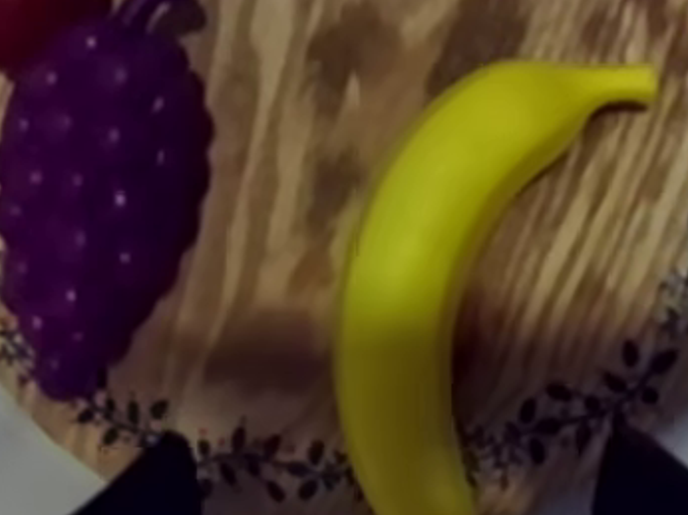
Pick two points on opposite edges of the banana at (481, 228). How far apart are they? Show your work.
Real size ≈ 14.0 cm
Endpoints: (374, 511), (543, 65)
Apparent size = sqrt((543 - 374)^2 + (511 - 65)^2) = 477 px
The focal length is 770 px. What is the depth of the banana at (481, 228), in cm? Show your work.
Distance from the camera = focal length * real size / apparent size = 770 * 14.0 / 477 = 22.6 cm
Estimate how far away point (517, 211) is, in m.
0.237
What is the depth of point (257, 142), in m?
0.255
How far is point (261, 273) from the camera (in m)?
0.255
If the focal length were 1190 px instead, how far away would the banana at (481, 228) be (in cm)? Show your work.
Distance from the camera = focal length * real size / apparent size = 1190 * 14.0 / 477 = 34.9 cm
